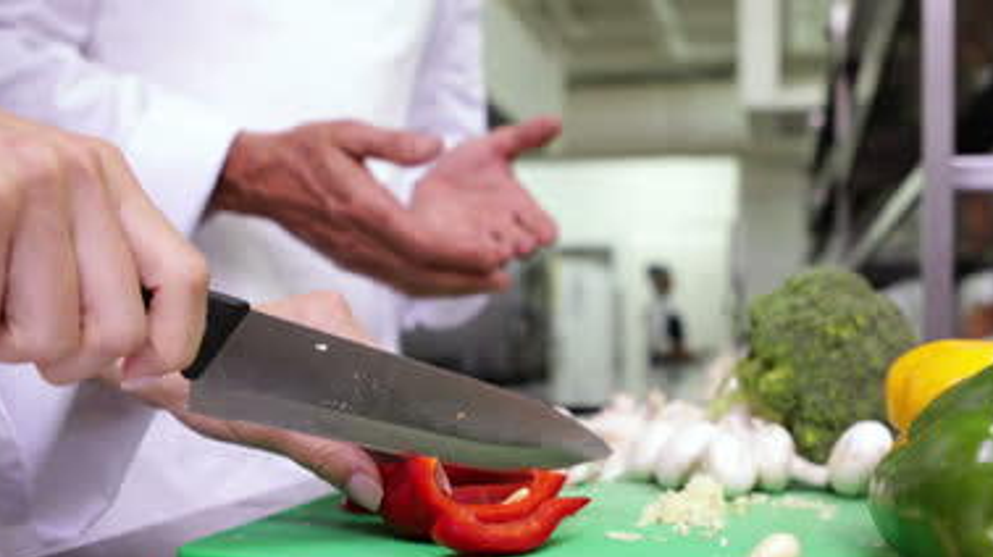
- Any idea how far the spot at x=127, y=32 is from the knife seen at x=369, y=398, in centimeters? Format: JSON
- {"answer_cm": 54.1}
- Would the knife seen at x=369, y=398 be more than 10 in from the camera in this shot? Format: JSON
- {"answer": true}
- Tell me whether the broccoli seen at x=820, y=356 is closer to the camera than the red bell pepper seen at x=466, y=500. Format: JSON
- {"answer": false}
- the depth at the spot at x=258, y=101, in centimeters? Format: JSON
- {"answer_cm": 111.1}
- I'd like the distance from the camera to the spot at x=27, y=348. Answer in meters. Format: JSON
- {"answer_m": 0.484}
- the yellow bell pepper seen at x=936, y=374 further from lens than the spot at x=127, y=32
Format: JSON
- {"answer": false}
